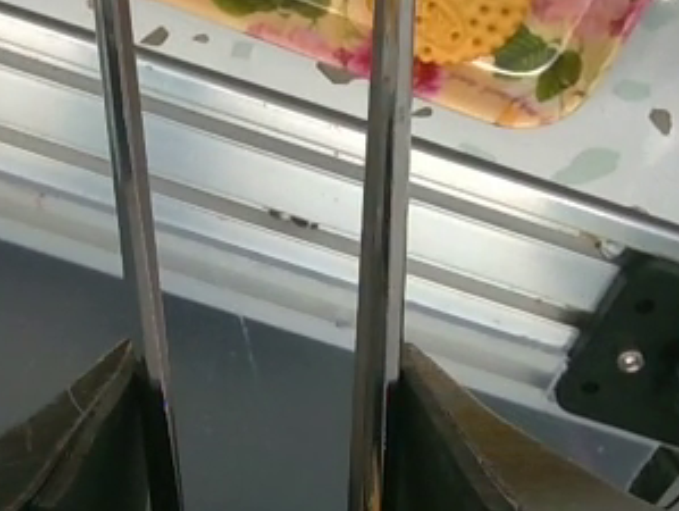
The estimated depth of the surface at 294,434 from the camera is 372 millimeters.
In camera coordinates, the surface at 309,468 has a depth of 381 millimeters.
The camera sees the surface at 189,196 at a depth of 318 millimeters.
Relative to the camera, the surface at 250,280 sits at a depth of 334 millimeters.
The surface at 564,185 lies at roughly 308 millimeters from the camera.
